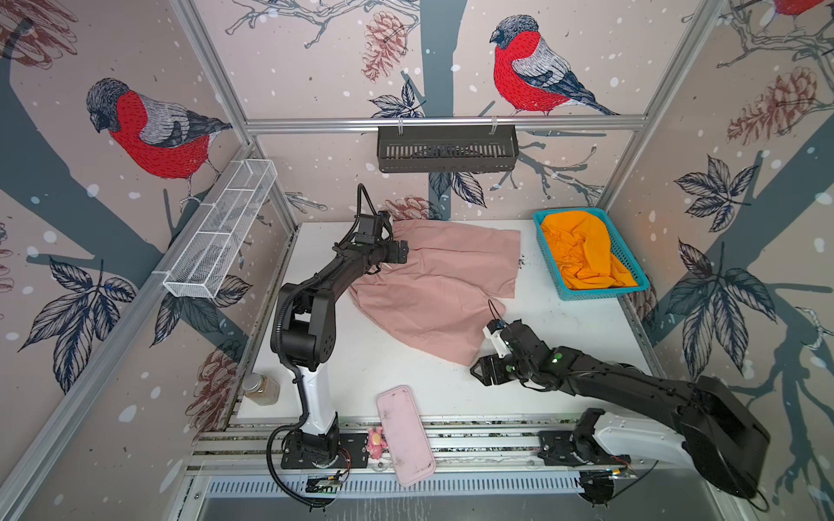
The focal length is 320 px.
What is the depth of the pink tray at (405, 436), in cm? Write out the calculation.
Edges: (385, 441), (425, 430)
Actual span ≈ 9.6 cm
Apparent span = √((425 − 385)² + (441 − 430)²) = 41 px
Distance = focal length × actual span / apparent span = 320 × 9.6 / 41 = 74.9 cm
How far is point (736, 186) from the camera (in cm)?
66.7
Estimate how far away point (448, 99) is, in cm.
91.9
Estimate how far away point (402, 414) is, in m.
0.776
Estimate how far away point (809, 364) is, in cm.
54.9
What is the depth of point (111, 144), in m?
0.577
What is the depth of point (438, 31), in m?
0.801
